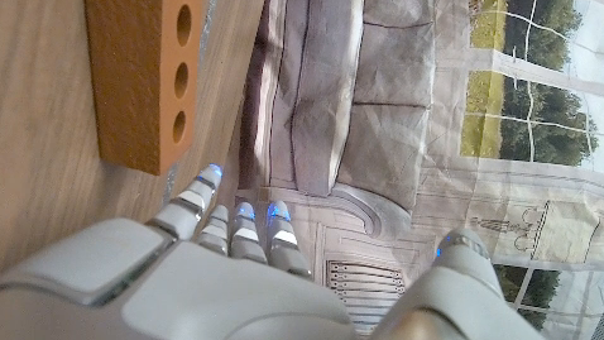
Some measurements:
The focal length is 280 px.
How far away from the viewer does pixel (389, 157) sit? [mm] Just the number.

578

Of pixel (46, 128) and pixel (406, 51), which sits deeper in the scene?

pixel (406, 51)

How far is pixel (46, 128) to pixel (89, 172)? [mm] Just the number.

40

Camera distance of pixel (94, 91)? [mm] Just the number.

149

